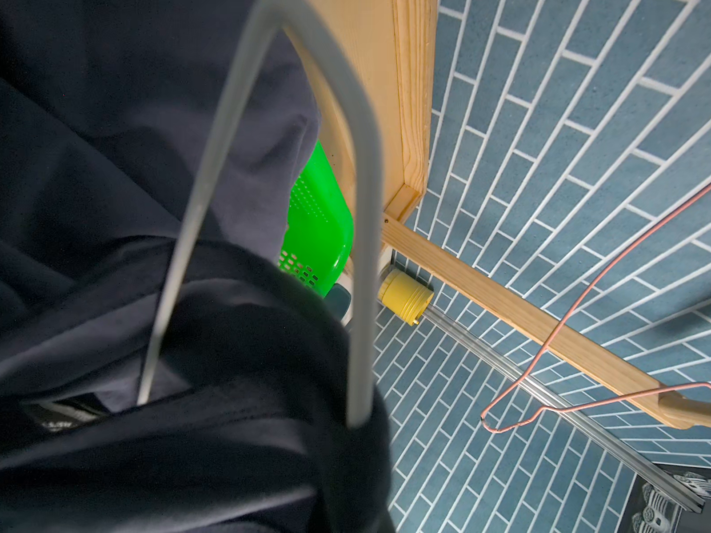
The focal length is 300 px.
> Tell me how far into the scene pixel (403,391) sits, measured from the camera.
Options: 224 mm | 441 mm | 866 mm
866 mm
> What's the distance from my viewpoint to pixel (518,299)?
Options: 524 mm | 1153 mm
524 mm
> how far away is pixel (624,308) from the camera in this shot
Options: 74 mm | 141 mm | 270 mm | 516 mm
516 mm
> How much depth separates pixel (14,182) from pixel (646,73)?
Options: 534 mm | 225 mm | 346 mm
225 mm
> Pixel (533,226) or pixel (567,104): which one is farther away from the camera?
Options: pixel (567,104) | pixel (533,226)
pixel (533,226)
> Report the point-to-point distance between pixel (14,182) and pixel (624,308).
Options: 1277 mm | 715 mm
715 mm
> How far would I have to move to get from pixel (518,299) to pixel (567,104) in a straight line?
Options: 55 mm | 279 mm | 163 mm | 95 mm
279 mm
